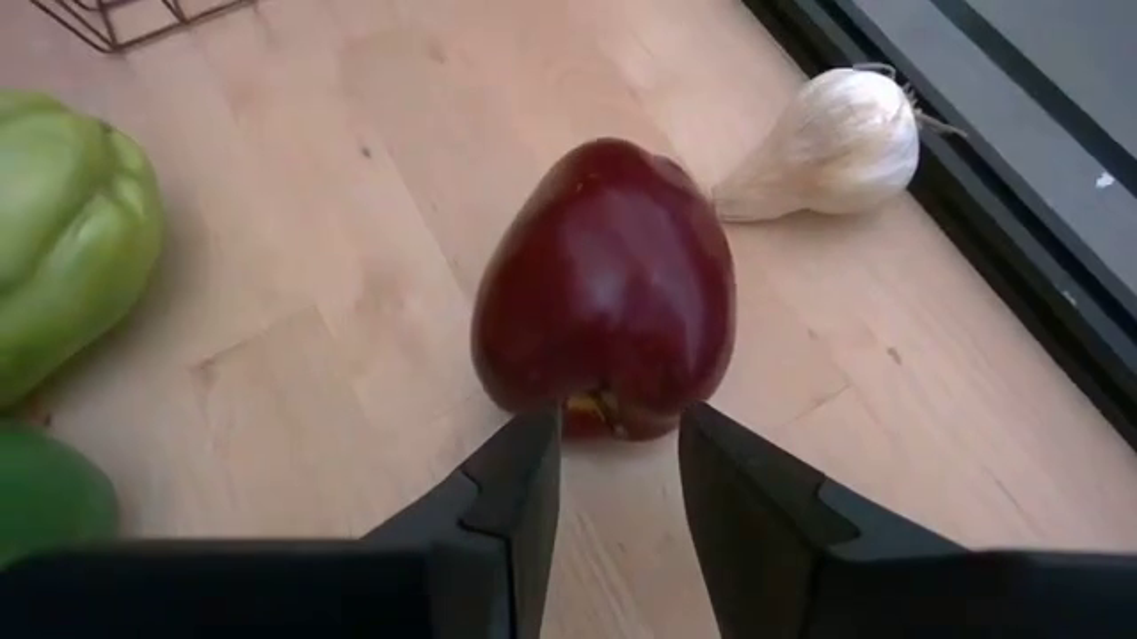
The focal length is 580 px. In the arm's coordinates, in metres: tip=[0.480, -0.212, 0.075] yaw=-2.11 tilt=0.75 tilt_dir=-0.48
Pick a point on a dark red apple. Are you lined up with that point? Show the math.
Dark red apple: pixel (604, 288)
Where the gripper would land if lowered straight down: (620, 473)
Gap right in the picture ~ -0.004 m
Gap up in the picture ~ 0.034 m
Picture right, in the arm's axes = (cos(yaw), sin(yaw)) = (cos(-2.11), sin(-2.11)) = (-0.513, -0.858)
Picture up, in the arm's axes = (-sin(yaw), cos(yaw)) = (0.858, -0.513)
Move = gap right * picture right + gap up * picture up = -0.004 * (-0.513, -0.858) + 0.034 * (0.858, -0.513) = (0.031, -0.014) m
Goal = tip + move = (0.480, -0.212) + (0.031, -0.014) = (0.511, -0.226) m
Length of the move = sqrt(0.031**2 + (-0.014)**2) = 0.034 m
Lined up (within 0.02 m)? 0.034 >= 0.02, so no
